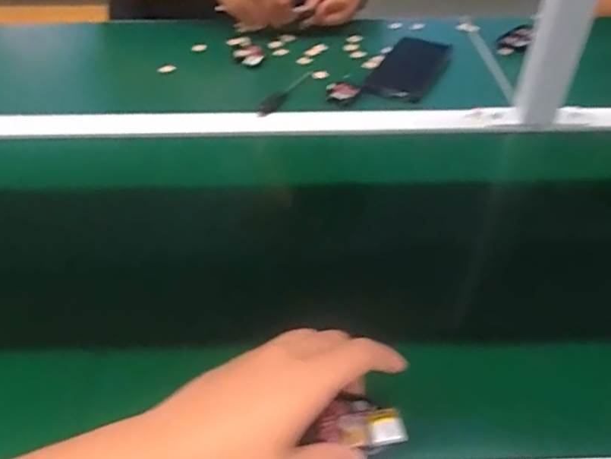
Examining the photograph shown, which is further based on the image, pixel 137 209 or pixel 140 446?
pixel 137 209

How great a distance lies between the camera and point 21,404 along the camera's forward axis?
445 millimetres

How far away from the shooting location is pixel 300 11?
0.865 meters

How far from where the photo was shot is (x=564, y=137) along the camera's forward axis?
70.7 cm

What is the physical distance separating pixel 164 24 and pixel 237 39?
4.89 inches

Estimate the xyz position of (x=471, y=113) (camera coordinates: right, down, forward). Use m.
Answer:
(0.205, -0.143, 0.718)

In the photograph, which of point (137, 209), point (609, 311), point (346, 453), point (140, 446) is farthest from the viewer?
point (137, 209)

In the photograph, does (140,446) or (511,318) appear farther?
(511,318)

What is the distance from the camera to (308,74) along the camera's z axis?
2.569 feet

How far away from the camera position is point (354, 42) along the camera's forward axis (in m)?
0.872

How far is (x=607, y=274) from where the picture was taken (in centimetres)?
64.8

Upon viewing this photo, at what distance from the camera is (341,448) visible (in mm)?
336

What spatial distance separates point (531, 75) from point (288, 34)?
1.259 feet

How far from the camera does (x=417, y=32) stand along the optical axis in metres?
0.906

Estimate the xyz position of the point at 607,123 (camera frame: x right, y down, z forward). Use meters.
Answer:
(0.361, -0.127, 0.698)

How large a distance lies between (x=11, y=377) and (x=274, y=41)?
0.610 m

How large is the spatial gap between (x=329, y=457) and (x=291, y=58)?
62.6cm

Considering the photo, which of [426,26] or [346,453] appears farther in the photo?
[426,26]

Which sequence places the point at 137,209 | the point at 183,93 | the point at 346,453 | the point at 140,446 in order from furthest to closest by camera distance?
1. the point at 183,93
2. the point at 137,209
3. the point at 346,453
4. the point at 140,446

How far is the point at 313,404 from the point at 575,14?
0.517 metres

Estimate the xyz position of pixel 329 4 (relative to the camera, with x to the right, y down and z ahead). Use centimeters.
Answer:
(3.6, -33.6, 86.2)

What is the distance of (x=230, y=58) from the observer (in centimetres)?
83.2
